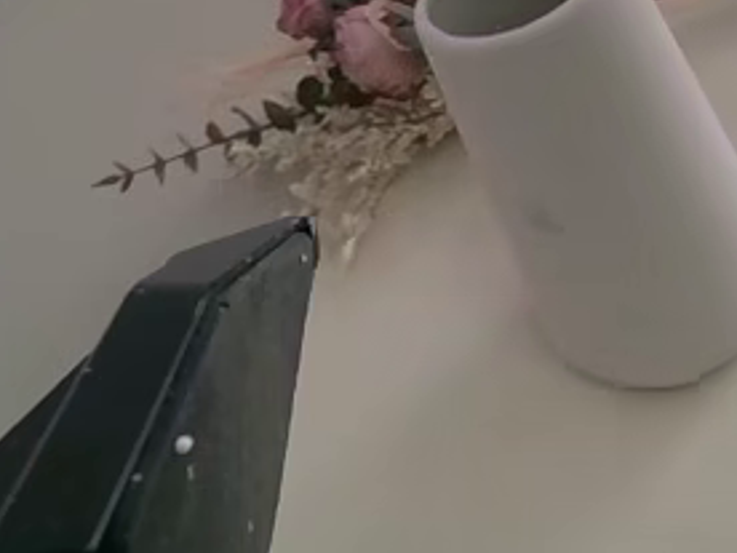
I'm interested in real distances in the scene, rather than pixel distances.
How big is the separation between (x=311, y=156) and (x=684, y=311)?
0.226 m

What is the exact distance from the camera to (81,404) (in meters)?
0.072

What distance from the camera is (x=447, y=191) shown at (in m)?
0.446

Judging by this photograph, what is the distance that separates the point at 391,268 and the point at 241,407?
1.152ft

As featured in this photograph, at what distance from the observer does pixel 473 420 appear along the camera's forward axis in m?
0.367

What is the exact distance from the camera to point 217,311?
0.262ft

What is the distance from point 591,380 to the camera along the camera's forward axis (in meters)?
0.351

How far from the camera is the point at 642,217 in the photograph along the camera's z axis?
291 millimetres

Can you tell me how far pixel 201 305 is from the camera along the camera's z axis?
80 mm

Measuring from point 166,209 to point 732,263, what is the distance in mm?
301

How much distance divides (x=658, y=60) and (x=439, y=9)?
62 millimetres

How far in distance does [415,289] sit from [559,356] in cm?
7.7

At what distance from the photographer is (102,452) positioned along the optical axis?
0.069m

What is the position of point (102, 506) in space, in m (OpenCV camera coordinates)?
(-0.015, 0.013, 0.065)

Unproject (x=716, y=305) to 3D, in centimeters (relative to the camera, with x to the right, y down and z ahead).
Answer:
(10.8, 1.0, 31.6)

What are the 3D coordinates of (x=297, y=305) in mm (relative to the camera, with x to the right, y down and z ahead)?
(-6, 3, 102)

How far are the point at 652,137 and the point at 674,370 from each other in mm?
82

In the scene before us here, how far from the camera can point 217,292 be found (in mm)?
82
